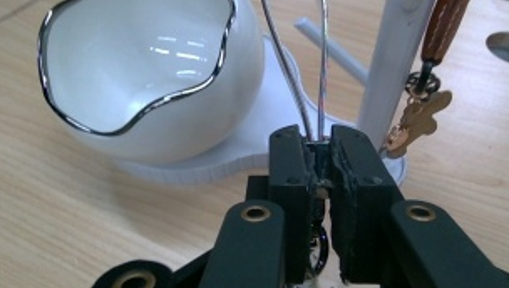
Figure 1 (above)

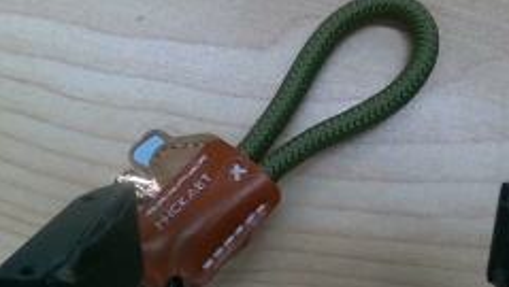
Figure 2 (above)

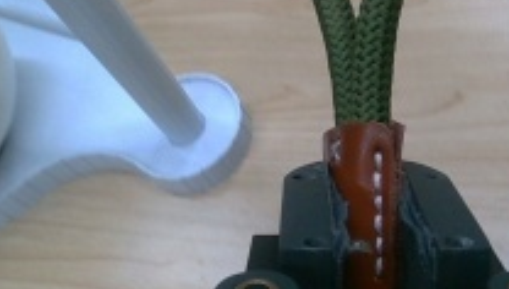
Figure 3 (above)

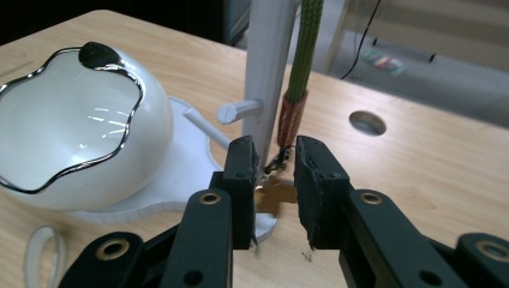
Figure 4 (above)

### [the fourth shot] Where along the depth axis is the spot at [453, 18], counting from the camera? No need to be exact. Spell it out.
one hundred nine centimetres

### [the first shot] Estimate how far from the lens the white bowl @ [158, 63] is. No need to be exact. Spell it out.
twenty-seven centimetres

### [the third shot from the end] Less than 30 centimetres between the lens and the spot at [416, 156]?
yes

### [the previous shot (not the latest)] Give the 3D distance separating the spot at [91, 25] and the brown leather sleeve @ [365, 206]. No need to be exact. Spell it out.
fourteen centimetres

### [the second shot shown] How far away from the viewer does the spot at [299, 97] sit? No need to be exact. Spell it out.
thirteen centimetres

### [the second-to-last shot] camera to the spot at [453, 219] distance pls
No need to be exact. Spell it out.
eight centimetres

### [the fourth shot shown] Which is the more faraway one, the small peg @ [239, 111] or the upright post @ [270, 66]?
the upright post

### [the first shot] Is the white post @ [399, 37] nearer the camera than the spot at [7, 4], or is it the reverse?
the white post @ [399, 37]

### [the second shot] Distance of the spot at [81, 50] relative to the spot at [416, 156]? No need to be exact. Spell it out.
ten centimetres

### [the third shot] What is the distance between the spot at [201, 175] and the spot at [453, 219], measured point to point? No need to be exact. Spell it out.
eighteen centimetres

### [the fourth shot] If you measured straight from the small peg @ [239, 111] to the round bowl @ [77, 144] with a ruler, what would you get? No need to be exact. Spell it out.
twenty-two centimetres

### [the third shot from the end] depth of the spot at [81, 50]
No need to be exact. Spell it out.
fourteen centimetres

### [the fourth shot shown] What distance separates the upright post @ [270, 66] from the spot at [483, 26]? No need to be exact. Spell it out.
one hundred forty-three centimetres

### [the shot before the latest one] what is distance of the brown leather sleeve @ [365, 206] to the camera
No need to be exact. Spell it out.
nine centimetres

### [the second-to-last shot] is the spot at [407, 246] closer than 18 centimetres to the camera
yes

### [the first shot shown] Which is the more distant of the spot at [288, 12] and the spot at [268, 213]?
the spot at [288, 12]

